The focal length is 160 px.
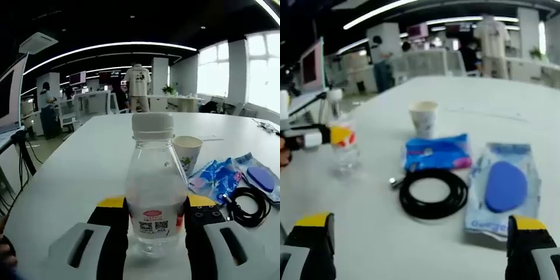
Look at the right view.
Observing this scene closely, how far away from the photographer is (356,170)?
13.14 inches

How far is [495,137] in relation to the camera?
1.190 feet

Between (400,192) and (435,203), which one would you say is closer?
(435,203)

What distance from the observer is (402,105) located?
0.637m

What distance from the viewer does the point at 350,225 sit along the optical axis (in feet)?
0.702

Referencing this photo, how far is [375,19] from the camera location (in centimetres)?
446.1

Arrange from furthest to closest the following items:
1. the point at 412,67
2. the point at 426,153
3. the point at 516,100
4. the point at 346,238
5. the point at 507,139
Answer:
the point at 412,67, the point at 516,100, the point at 507,139, the point at 426,153, the point at 346,238

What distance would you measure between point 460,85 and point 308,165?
2.618 feet

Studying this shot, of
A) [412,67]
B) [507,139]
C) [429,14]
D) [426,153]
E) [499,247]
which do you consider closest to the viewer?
[499,247]

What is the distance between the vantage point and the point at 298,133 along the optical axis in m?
0.200

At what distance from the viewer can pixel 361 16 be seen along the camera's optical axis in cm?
367.9

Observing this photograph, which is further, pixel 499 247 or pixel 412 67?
pixel 412 67

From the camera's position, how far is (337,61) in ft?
15.805

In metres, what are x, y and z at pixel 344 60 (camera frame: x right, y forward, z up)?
(-2.732, 4.857, 2.937)

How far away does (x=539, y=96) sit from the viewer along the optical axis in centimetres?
59.1

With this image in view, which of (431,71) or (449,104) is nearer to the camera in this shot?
(449,104)

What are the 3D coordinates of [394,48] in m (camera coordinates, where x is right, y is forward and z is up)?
(-0.919, 5.210, 3.451)

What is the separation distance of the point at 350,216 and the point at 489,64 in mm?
2756

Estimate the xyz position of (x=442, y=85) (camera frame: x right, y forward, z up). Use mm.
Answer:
(122, 838, 300)

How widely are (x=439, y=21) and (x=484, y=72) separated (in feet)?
12.328

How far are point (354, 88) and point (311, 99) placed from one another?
15.899 ft

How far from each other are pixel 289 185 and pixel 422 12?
6293 mm

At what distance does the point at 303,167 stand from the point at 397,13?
603.5 cm
